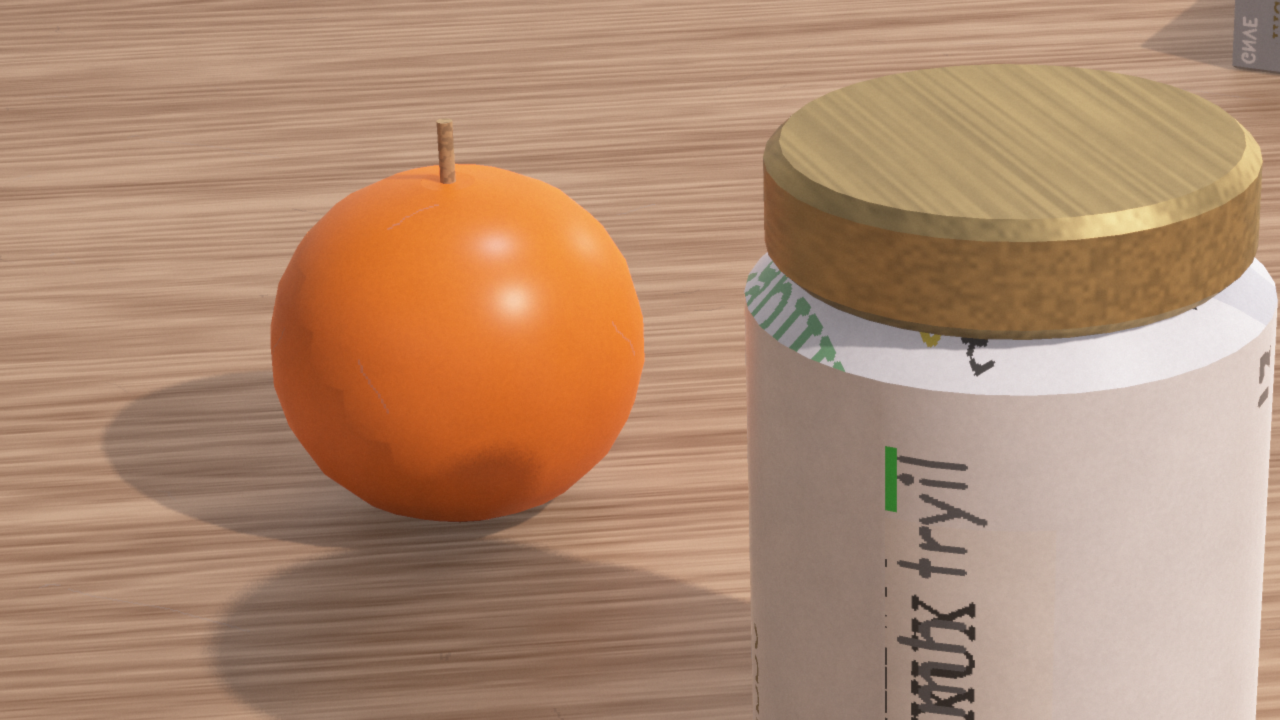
Q: Tell me the distance from the viewpoint to the surface at <181, 426>. [centimetres]
A: 55.0 cm
Q: Please compare the jar near <1008, 402> and the surface at <738, 465> and say which is nearer to the camera.
A: the jar near <1008, 402>
Q: The surface at <484, 330> is how far from the camera? [centimetres]
A: 47.9 cm
Q: Where along the depth axis is the surface at <281, 373>, counting from the camera? [centimetres]
A: 49.7 cm
